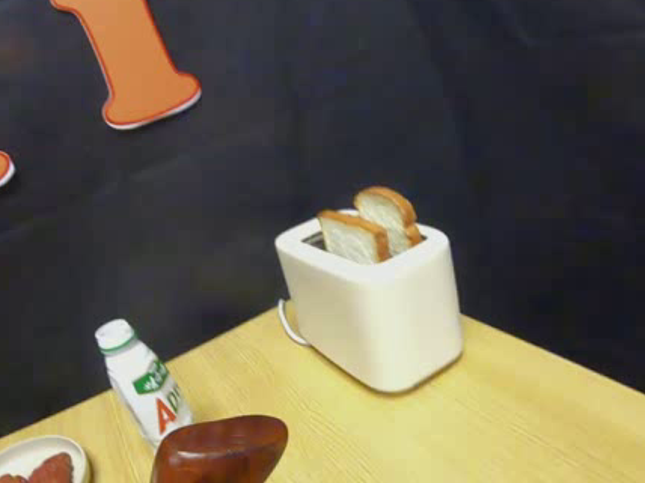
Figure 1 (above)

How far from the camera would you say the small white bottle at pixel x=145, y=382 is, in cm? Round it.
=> Around 43 centimeters.
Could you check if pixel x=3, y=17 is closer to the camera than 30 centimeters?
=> No.
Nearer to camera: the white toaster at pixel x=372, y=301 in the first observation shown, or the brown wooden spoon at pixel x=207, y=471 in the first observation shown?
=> The brown wooden spoon.
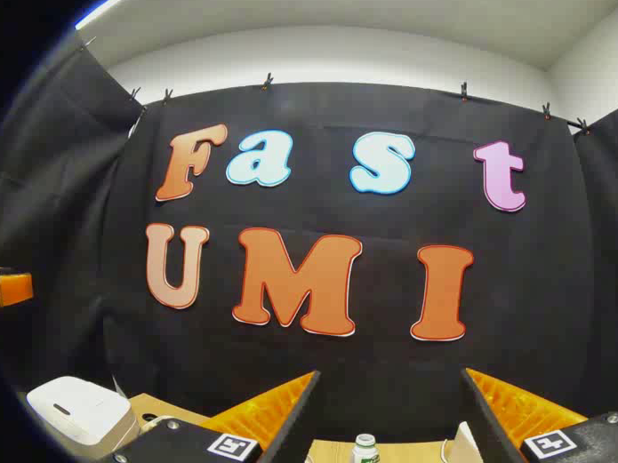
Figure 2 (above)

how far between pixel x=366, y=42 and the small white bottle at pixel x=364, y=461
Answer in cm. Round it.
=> Around 189 centimeters.
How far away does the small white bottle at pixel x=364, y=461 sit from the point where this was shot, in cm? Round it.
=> Around 37 centimeters.
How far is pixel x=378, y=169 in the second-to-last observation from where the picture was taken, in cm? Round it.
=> Around 90 centimeters.
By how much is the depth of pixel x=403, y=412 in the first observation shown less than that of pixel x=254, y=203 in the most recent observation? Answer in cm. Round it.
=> 41 centimeters.
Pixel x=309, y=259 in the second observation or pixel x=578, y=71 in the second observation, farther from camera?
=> Pixel x=578, y=71 in the second observation.
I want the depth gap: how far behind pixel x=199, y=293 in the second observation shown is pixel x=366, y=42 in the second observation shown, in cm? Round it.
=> Around 35 centimeters.
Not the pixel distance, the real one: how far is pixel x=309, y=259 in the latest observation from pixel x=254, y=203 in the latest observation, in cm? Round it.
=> Around 27 centimeters.
